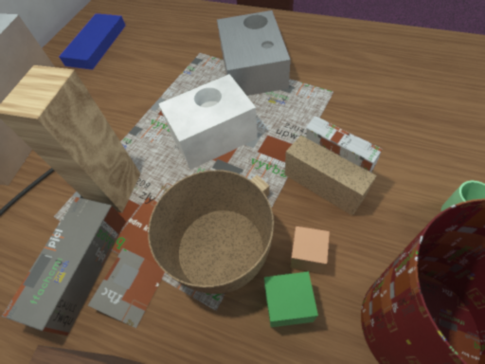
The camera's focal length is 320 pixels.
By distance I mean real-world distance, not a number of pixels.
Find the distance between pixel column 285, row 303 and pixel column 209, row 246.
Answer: 129 mm
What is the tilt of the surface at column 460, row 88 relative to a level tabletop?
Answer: 0 deg
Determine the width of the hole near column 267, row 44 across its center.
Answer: 21 mm
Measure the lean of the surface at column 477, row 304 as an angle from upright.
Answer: 2 deg
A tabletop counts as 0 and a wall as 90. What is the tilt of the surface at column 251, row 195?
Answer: 84 deg
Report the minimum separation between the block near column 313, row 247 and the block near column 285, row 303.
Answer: 14 mm
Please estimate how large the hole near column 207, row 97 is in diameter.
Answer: 42 mm
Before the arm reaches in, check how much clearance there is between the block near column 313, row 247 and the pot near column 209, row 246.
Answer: 27 mm
